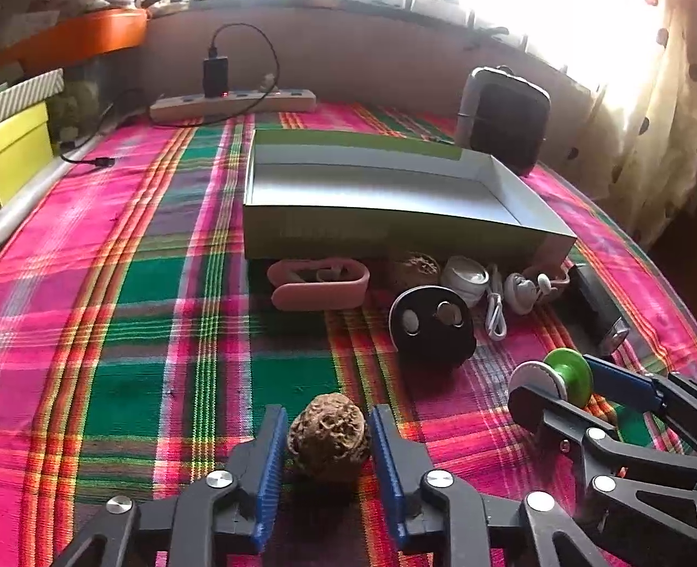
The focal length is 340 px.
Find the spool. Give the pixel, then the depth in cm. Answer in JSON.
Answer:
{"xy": [555, 376], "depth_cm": 11.7}

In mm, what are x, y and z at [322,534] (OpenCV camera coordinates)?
(-8, 83, 90)

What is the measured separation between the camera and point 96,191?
23.9cm

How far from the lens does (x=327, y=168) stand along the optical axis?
0.963 feet

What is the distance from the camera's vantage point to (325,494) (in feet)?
0.334

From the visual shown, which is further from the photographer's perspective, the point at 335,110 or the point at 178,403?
the point at 335,110

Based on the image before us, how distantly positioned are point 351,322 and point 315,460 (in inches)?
3.15

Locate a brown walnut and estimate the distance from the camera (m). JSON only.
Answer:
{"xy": [328, 437], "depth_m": 0.094}

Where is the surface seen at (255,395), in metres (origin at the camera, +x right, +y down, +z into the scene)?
(-0.038, 0.045, 0.128)

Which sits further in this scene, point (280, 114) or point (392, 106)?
point (392, 106)

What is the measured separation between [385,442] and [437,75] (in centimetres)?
71.6

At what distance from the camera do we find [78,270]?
0.538ft

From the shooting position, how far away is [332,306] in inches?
6.46

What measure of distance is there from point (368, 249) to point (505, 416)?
0.381 ft

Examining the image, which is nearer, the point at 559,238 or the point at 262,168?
the point at 559,238

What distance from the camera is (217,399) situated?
12.3 cm

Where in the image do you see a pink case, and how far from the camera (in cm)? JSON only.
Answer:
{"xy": [320, 284], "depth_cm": 15.7}

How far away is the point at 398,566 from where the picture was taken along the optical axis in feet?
0.275

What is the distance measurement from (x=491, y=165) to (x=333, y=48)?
428 millimetres

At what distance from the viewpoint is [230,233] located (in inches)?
8.14
